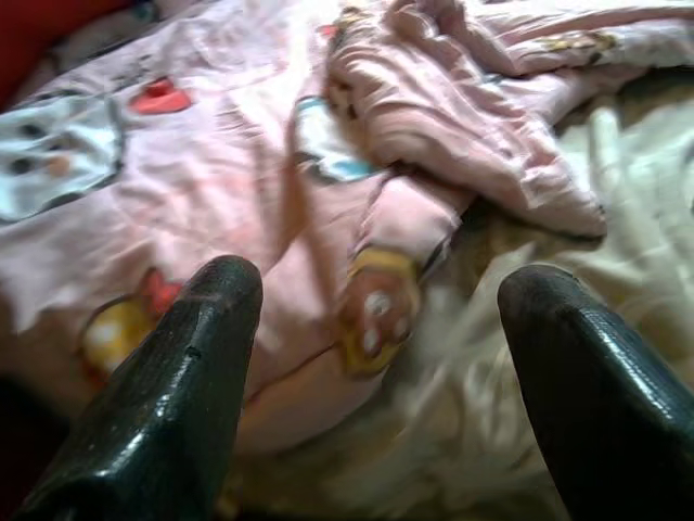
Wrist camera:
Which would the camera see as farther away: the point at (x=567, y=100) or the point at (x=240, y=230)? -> The point at (x=567, y=100)
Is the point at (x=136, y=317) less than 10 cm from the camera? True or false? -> False
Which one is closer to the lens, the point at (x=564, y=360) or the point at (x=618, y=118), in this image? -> The point at (x=564, y=360)
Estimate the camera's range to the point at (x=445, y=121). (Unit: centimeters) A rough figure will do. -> Approximately 31 cm
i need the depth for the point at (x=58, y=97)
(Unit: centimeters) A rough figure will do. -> Approximately 45 cm
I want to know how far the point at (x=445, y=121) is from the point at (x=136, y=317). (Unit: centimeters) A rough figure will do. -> Approximately 26 cm
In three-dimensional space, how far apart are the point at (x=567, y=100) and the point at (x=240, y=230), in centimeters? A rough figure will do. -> Approximately 34 cm
